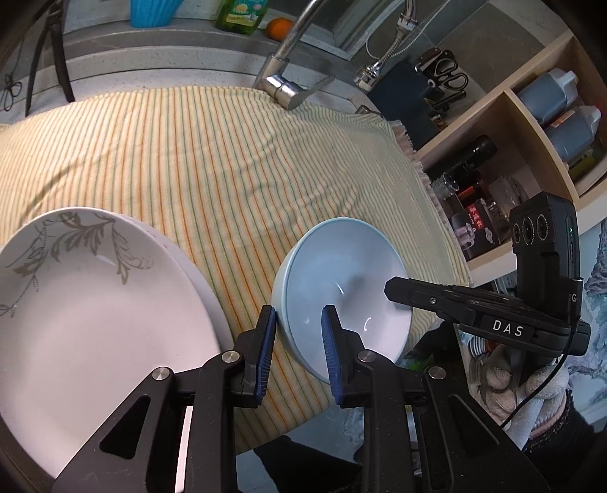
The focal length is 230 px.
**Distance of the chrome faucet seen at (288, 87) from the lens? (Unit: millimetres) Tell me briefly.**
It's roughly 290 millimeters from the lens.

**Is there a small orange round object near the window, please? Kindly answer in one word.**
Yes

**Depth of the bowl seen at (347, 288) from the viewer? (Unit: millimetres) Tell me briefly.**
About 174 millimeters from the camera.

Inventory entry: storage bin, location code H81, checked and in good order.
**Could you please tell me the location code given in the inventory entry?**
The location code is H81.

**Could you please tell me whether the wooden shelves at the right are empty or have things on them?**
They have things on them.

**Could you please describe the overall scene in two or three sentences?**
A striped cloth is spread out beside a metal faucet, with a large white dish bearing a leaf pattern and a smaller pale blue bowl on it. Dark gripper fingers reach in from the bottom, and another dark device marked DAS is at the right. Wooden shelves holding bottles and other items are in the upper right.

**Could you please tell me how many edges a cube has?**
Twelve edges

